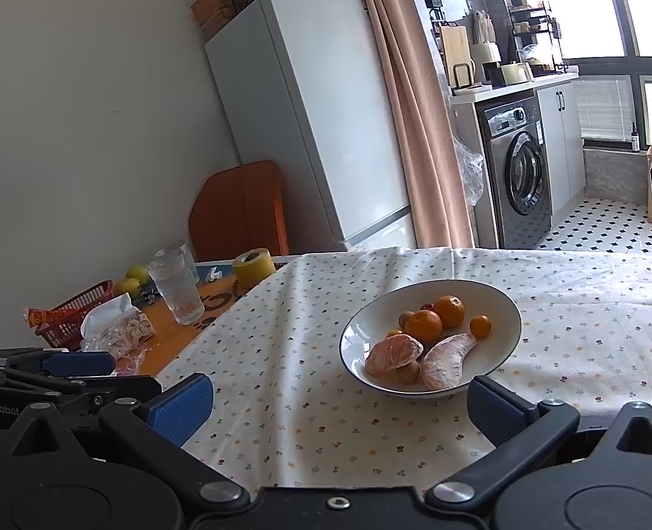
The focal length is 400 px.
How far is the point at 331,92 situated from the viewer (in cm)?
114.0

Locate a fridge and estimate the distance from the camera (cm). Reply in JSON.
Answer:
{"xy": [321, 116], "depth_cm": 113.4}

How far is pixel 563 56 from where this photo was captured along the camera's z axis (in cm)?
209.8

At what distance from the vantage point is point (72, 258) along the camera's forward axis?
3.950 ft

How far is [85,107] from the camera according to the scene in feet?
3.786

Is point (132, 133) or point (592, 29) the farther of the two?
point (592, 29)

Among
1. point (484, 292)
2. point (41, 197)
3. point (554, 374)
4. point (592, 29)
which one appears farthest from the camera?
point (592, 29)

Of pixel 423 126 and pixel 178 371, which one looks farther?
pixel 423 126

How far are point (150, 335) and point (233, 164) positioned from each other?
102.0 cm

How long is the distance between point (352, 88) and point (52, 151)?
1.049m

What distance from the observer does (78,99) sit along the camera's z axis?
1.130 meters

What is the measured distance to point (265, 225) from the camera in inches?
50.97

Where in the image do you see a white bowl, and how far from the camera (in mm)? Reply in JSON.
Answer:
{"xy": [503, 304], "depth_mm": 419}

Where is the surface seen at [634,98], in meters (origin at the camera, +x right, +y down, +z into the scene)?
(1.992, -1.120, 1.831)

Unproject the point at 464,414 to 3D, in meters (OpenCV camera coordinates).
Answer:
(0.130, 0.139, 0.339)

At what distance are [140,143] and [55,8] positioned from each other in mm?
684

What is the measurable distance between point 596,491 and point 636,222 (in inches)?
101.55

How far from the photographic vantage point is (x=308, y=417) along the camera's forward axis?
398 mm

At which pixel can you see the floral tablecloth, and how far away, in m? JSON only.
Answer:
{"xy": [608, 315], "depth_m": 0.375}

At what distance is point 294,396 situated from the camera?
43.2 cm

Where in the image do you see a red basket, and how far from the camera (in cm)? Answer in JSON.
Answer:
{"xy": [72, 310], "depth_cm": 73.9}
